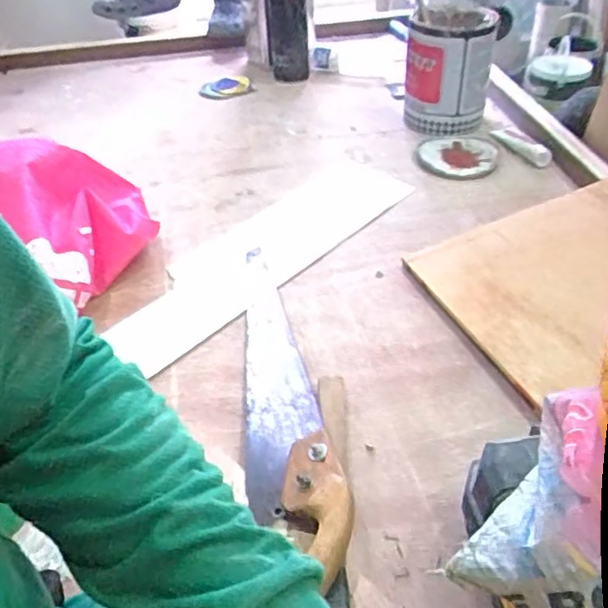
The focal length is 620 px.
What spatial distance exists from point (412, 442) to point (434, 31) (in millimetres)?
839

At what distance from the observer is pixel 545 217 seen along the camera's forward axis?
0.968m

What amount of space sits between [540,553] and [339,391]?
1.100ft

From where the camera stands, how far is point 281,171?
1.183 metres

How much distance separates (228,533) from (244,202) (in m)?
0.846

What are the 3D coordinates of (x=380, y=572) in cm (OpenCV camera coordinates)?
(7.2, 25.4, 58.7)

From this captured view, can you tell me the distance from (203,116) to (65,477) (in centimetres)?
119.1

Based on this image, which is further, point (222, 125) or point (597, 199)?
point (222, 125)

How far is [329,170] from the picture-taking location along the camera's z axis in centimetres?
117.7

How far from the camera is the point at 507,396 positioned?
2.433 feet

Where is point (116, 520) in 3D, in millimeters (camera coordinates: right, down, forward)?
(-93, 108, 309)

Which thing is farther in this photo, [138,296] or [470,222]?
[470,222]

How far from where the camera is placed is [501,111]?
1328 millimetres

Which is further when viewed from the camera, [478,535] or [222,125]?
[222,125]

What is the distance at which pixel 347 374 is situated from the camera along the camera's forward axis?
0.768 metres

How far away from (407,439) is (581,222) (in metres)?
0.481

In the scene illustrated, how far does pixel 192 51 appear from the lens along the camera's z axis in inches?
66.39

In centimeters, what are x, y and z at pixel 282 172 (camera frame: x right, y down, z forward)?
(-4.0, -25.0, 118.0)

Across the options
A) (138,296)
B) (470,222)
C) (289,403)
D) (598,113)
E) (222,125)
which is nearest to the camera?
(289,403)

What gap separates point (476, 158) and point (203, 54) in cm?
85.2

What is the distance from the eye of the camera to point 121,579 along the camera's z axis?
30.9cm

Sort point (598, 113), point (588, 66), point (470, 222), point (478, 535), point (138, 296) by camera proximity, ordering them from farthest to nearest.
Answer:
point (588, 66) → point (598, 113) → point (470, 222) → point (138, 296) → point (478, 535)

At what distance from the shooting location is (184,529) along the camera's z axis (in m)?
0.299
